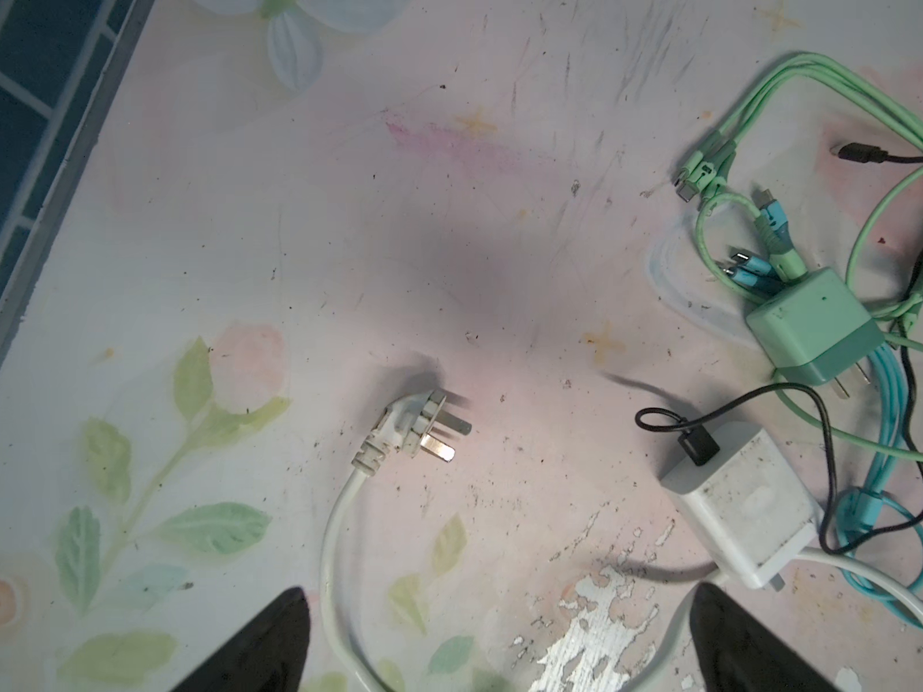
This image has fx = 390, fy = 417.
To avoid the mint-green cube charger, does the gripper go right or left? Return JSON.
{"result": "left"}
Centring the scuffed white charger block located at column 743, row 503 horizontally in the frame: does it need to travel right or left? Return JSON.
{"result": "left"}
In screen terms, is the mint-green cube charger up or down from the scuffed white charger block located at column 743, row 503? Return JSON.
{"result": "up"}
Would the gripper's fingertips stop short of the mint-green cube charger on a forward move of 20 centimeters? Return JSON.
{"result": false}
